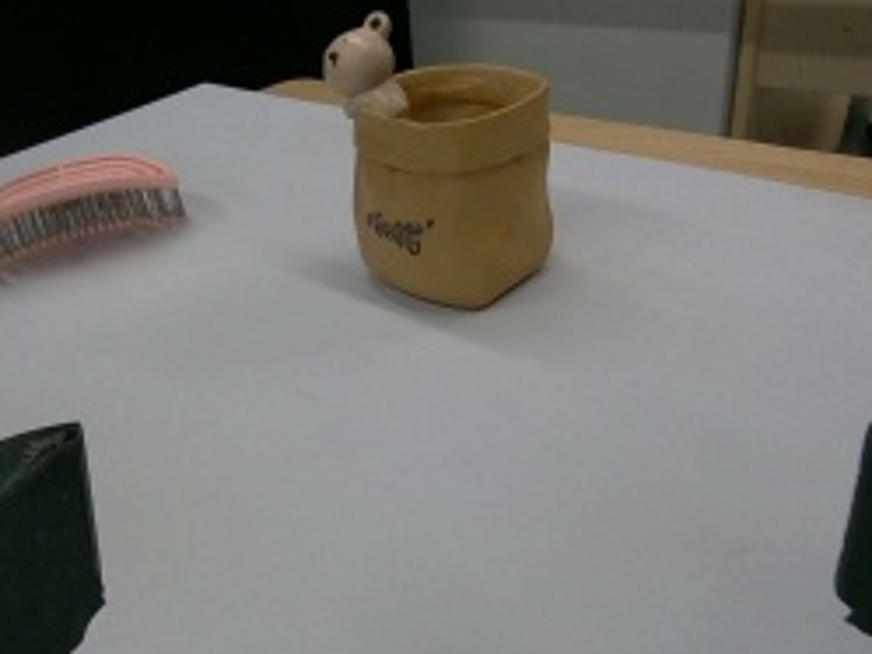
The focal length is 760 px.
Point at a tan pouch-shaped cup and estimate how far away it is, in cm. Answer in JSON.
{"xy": [453, 187], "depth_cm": 27.8}
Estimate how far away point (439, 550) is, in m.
0.21
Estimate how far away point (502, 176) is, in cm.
28.1
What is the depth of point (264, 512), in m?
0.23
